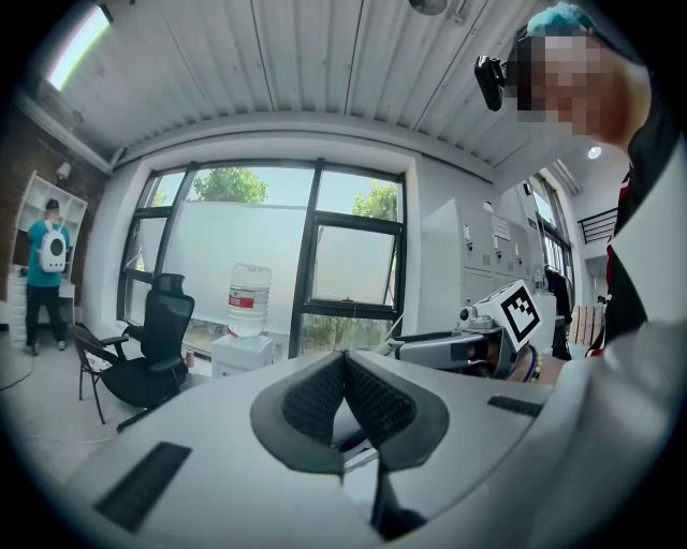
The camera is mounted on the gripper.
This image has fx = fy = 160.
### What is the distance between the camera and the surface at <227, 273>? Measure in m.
1.50 m.

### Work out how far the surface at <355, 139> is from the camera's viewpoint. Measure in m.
Depth: 1.41 m.

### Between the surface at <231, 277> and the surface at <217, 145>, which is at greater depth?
Farther: the surface at <217, 145>

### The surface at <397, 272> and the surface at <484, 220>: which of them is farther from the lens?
It's the surface at <397, 272>.

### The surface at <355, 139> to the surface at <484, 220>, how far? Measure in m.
That's roughly 1.43 m.

